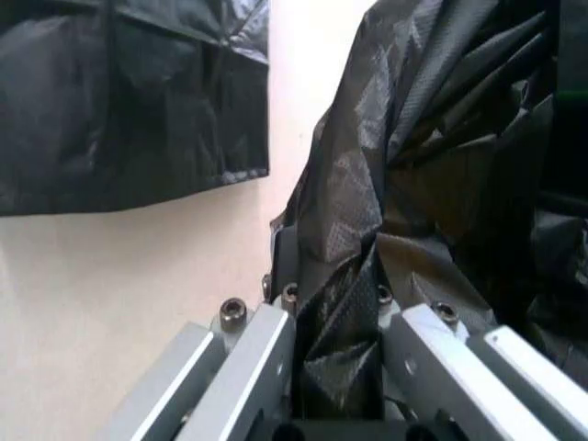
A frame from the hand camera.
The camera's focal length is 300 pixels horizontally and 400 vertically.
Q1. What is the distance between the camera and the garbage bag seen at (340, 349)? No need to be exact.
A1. 4 inches

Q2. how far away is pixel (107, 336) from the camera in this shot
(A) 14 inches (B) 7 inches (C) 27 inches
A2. A

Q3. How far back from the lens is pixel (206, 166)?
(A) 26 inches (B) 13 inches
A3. B

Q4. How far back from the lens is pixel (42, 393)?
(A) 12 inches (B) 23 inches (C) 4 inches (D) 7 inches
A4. A

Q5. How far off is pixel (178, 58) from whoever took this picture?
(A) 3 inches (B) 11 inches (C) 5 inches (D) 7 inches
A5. B

